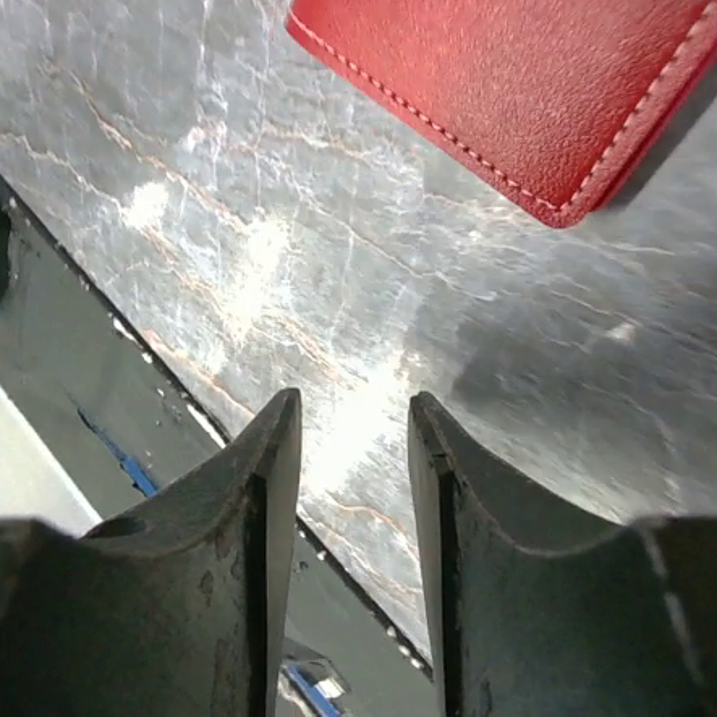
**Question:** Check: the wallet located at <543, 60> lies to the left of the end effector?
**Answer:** no

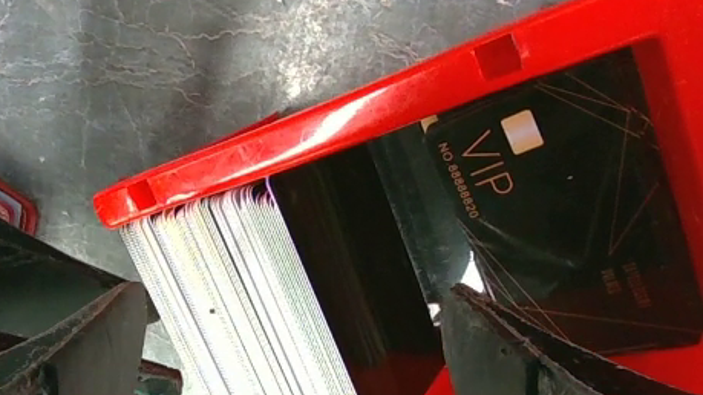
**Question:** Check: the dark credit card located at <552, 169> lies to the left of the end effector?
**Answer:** no

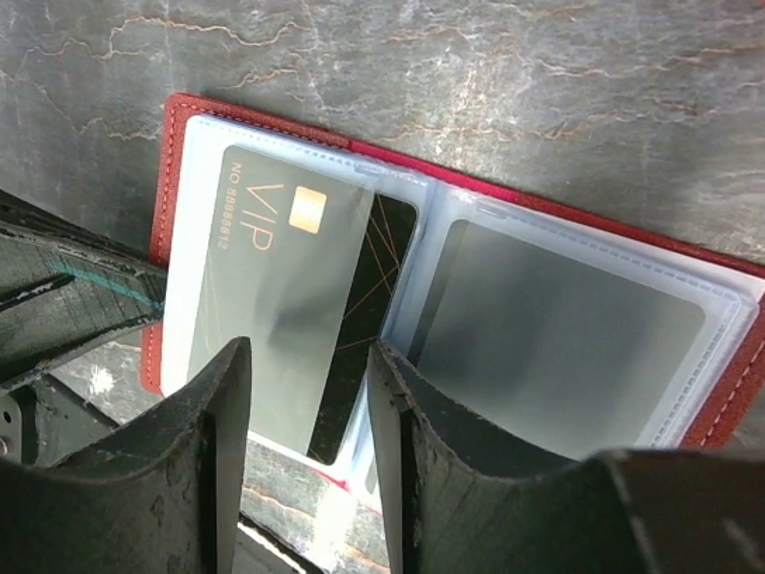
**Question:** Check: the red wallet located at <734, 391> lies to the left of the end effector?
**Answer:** no

